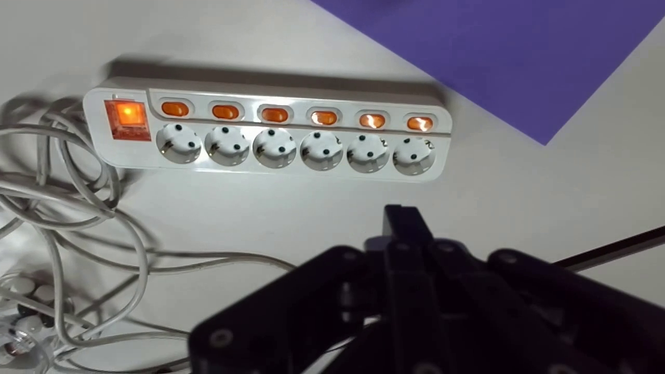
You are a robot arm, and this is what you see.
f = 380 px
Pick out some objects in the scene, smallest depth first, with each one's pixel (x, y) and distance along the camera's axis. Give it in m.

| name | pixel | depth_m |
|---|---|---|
| white power strip | [133, 122] | 0.325 |
| purple paper sheet | [531, 64] | 0.343 |
| white cable | [100, 198] | 0.405 |
| clear plastic object | [22, 351] | 0.448 |

